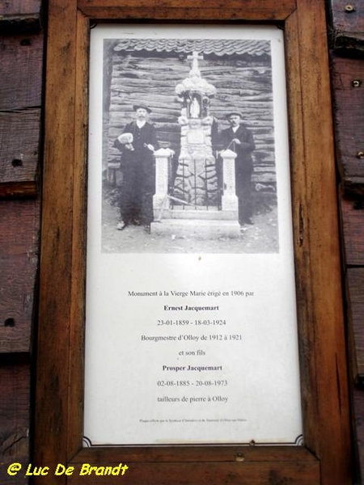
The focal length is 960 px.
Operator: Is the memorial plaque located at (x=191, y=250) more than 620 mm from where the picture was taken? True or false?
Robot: true
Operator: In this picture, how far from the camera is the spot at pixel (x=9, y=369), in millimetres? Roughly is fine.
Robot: The depth is 926 mm.
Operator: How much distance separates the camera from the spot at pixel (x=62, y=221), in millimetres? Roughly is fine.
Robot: I'd say 962 mm.
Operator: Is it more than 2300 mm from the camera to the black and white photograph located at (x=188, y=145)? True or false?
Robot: false
